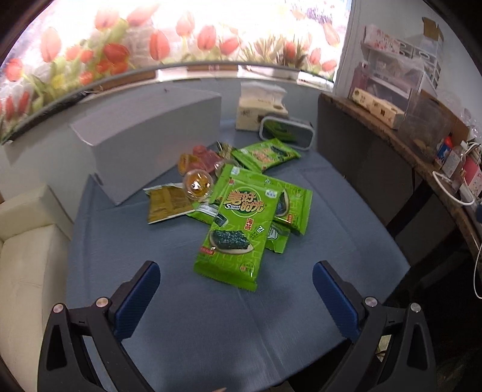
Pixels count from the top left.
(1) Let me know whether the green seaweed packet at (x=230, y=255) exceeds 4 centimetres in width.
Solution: yes
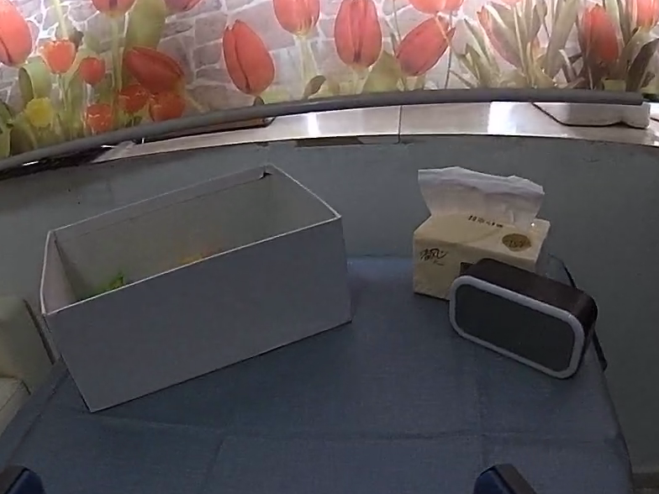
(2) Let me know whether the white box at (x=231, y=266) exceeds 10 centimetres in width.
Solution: yes
